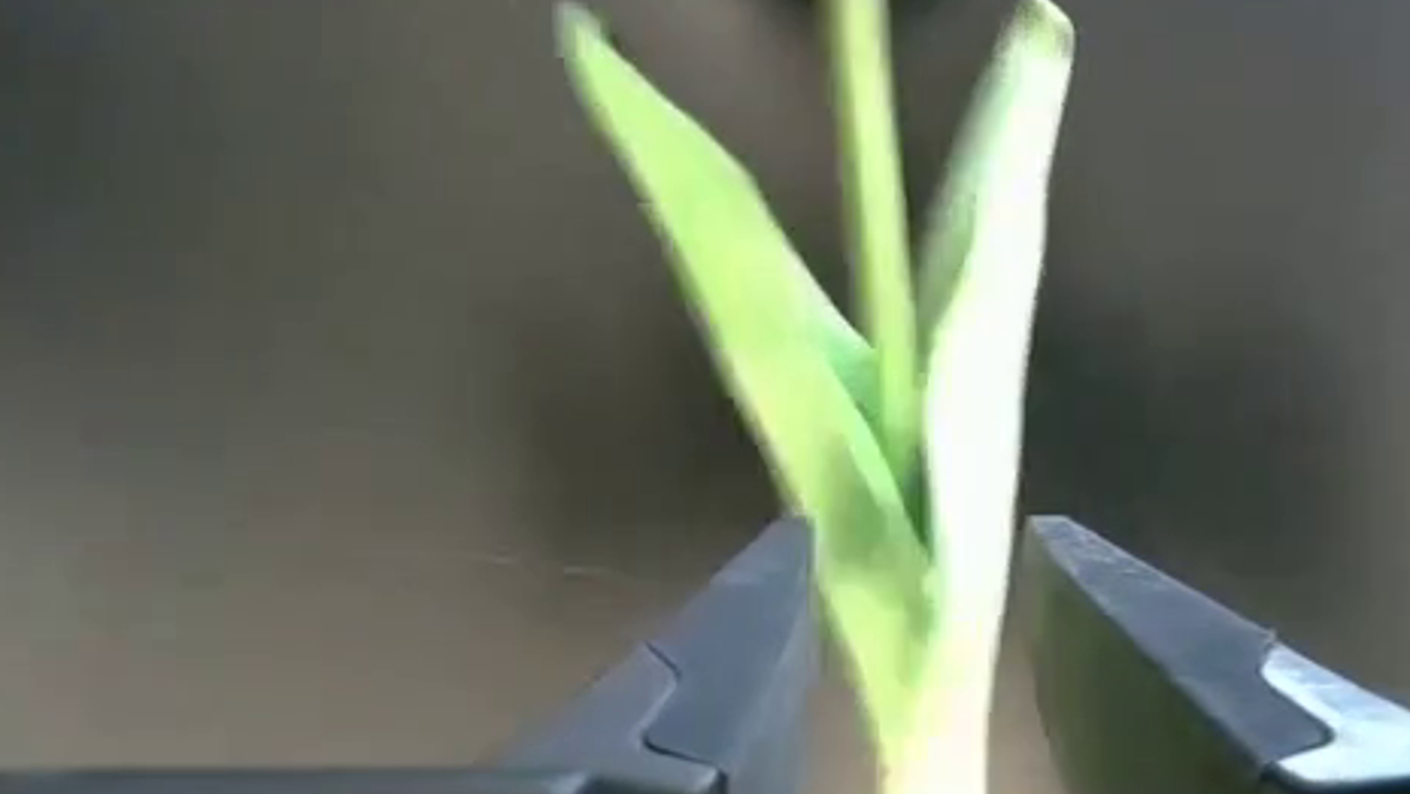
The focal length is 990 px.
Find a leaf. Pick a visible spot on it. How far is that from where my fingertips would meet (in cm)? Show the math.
Where the fingertips would meet: pixel (946, 567), depth ≈ 10.9 cm
Leaf: pixel (789, 353), depth ≈ 11.2 cm
Ahead = object depth - fingertip depth = 11.2 - 10.9 = 0.3 cm
Right of the fingertips ≈ -1.7 cm
Down from the fingertips ≈ -2.4 cm
Total distance = √(ahead² + right² + down²) = √(0.3² + (-1.7)² + (-2.4)²) = 3.0 cm
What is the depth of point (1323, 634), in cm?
12.5
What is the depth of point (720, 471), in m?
0.13
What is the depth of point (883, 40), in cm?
11.7
